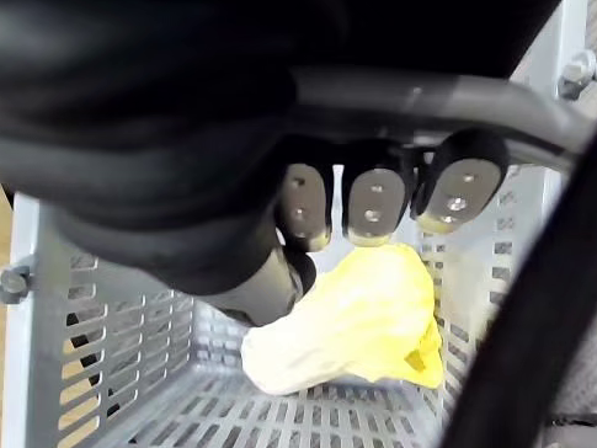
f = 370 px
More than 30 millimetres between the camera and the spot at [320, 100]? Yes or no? Yes
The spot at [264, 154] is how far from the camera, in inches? 2.6 inches
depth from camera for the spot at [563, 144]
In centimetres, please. 7.4 centimetres
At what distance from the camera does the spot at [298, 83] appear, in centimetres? 6.7 centimetres
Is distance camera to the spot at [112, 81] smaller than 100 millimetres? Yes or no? Yes
